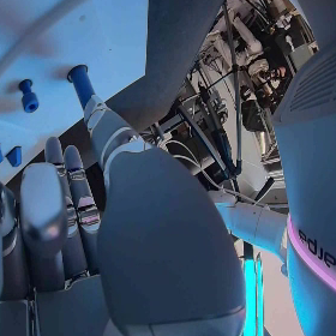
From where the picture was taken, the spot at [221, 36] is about 222 centimeters away.
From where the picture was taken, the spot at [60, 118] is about 18 centimeters away.
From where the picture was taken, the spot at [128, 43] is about 15 centimeters away.
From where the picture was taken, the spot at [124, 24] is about 13 centimeters away.
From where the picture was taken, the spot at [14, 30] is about 5 centimeters away.
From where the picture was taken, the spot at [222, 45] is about 224 centimeters away.
